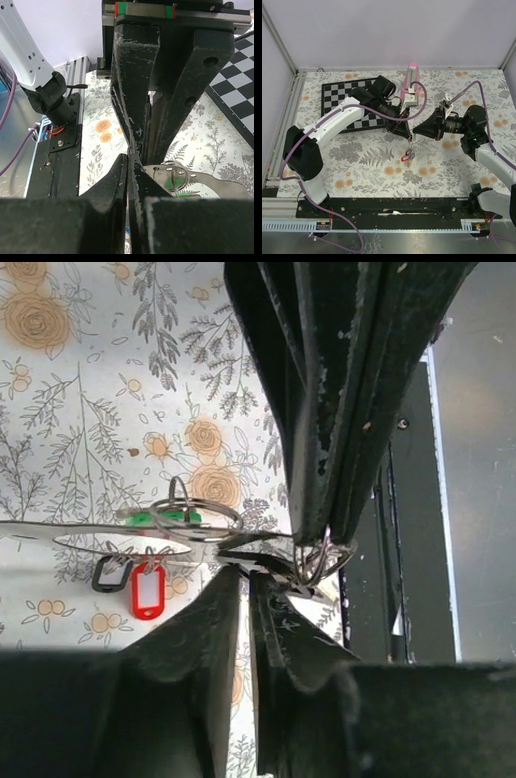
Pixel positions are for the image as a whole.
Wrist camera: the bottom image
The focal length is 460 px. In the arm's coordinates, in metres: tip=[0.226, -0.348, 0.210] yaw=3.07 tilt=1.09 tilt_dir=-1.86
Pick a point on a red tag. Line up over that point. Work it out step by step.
Red tag: at (148, 590)
Spot straight below the gripper: (139, 596)
Offset right in the picture ≈ 0.007 m
Offset up in the picture ≈ 0.004 m
Picture right, in the arm's axes = (cos(yaw), sin(yaw)) = (cos(3.07), sin(3.07)) = (-0.997, 0.072)
Picture up, in the arm's axes = (-sin(yaw), cos(yaw)) = (-0.072, -0.997)
Move = offset right × picture right + offset up × picture up = 0.007 × (-0.997, 0.072) + 0.004 × (-0.072, -0.997) = (-0.007, -0.003) m
Target = tip + move = (0.226, -0.348) + (-0.007, -0.003) = (0.219, -0.351) m
Distance to move = √((-0.007)² + (-0.003)²) = 0.008 m
Lined up before moving (within 0.02 m)? 0.008 < 0.02, so yes
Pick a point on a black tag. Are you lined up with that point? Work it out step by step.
Black tag: at (114, 578)
Spot straight below the gripper: (139, 596)
Offset right in the picture ≈ -0.018 m
Offset up in the picture ≈ 0.012 m
Picture right, in the arm's axes = (cos(yaw), sin(yaw)) = (cos(3.07), sin(3.07)) = (-0.997, 0.072)
Picture up, in the arm's axes = (-sin(yaw), cos(yaw)) = (-0.072, -0.997)
Move = offset right × picture right + offset up × picture up = -0.018 × (-0.997, 0.072) + 0.012 × (-0.072, -0.997) = (0.017, -0.013) m
Target = tip + move = (0.226, -0.348) + (0.017, -0.013) = (0.243, -0.361) m
Distance to move = √(0.017² + (-0.013)²) = 0.021 m
Lined up (within 0.02 m)? 0.021 ≥ 0.02, so no
